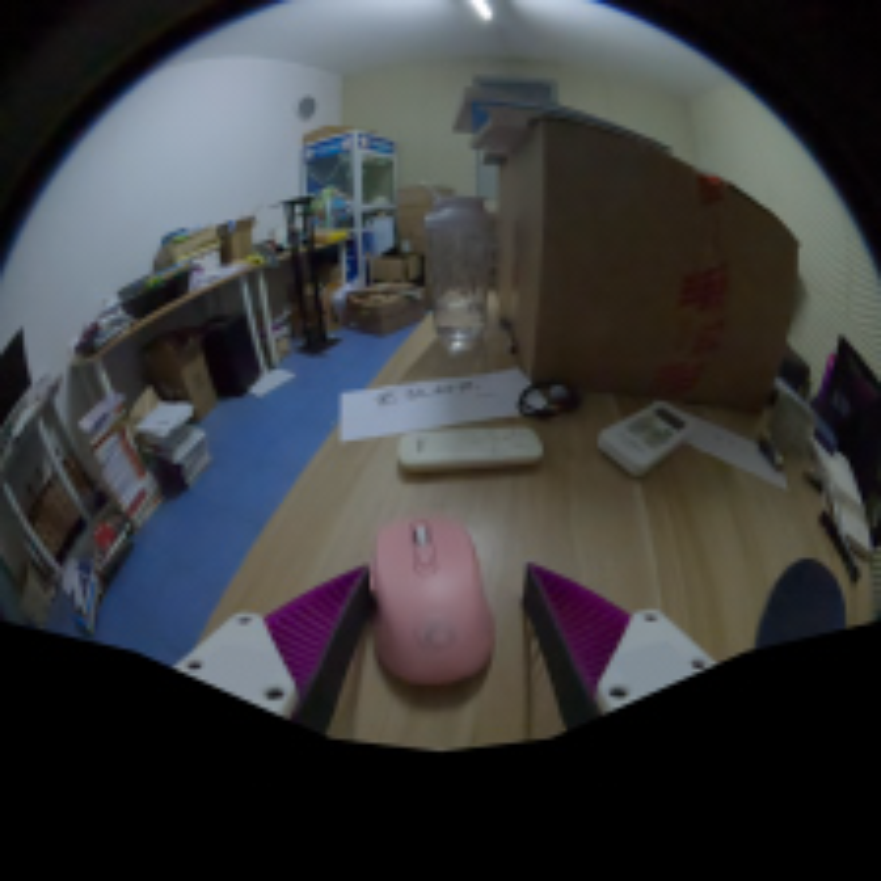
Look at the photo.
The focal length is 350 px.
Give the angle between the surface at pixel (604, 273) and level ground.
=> 90°.
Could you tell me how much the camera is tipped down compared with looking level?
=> 38°.
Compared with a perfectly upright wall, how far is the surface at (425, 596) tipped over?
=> 85°.
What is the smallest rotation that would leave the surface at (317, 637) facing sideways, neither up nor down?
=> 52°.
